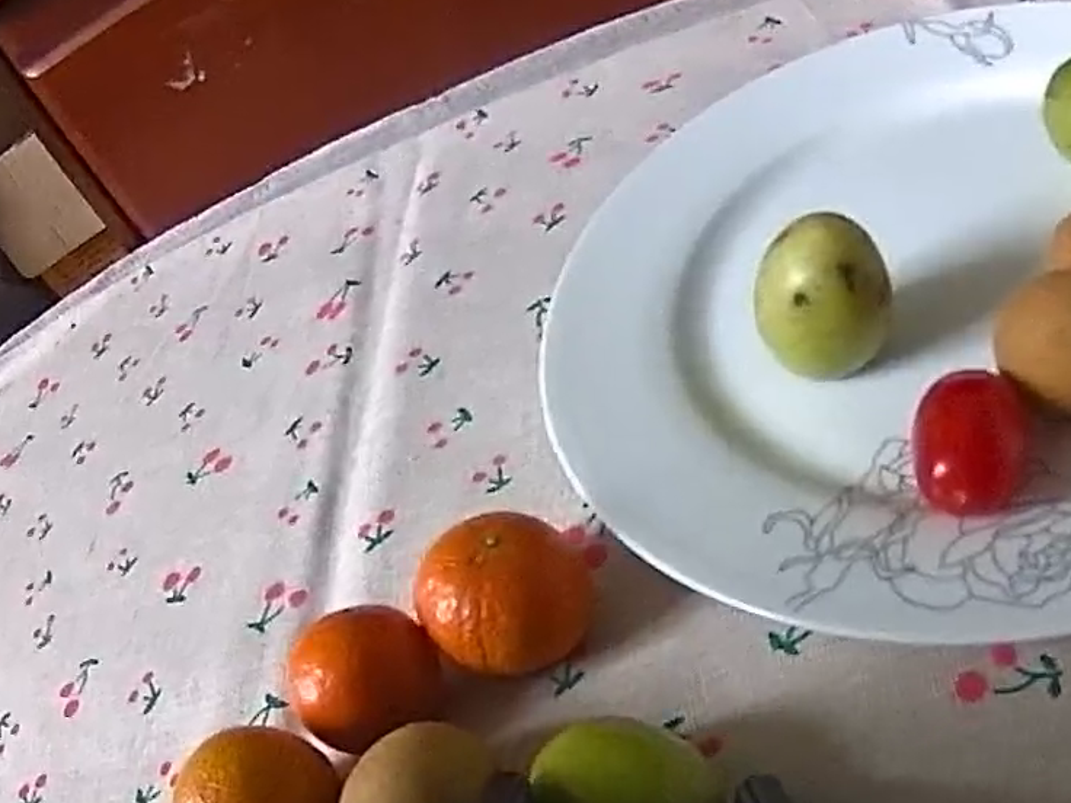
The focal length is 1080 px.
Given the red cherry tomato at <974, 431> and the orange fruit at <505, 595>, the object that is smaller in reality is the red cherry tomato.
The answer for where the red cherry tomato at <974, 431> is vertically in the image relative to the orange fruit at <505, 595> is up.
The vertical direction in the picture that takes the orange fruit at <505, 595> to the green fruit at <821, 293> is up.
